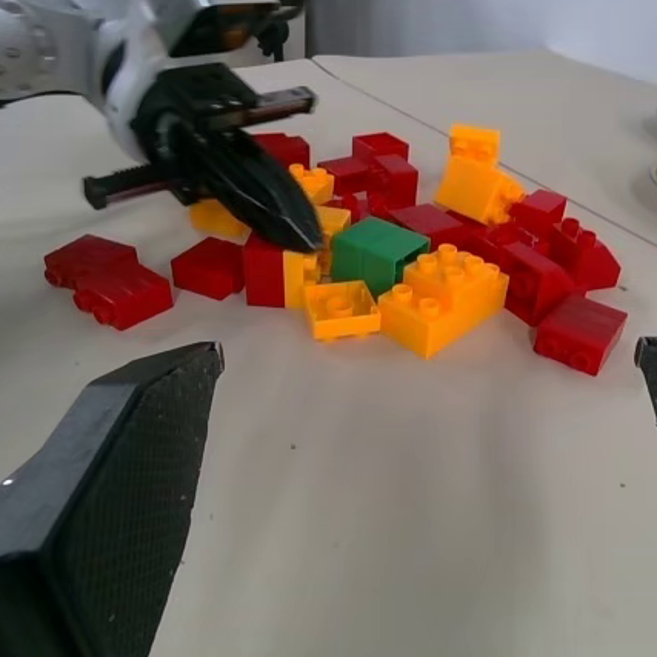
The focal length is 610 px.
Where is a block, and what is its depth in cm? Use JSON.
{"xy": [579, 333], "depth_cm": 27.0}
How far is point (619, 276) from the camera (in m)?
0.334
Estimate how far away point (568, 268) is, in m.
0.321
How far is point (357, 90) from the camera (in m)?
0.625
